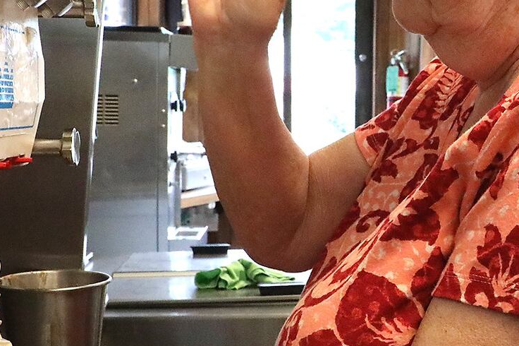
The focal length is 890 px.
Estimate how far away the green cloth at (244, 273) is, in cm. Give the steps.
Endpoints: (196, 287), (286, 273)
Real size: about 18.3 cm
Size in pixels = sqrt((286 - 196)^2 + (287 - 273)^2) = 91 px
Distance from the camera = focal length * real size / size in pixels = 890 * 18.3 / 91 = 179.0 cm
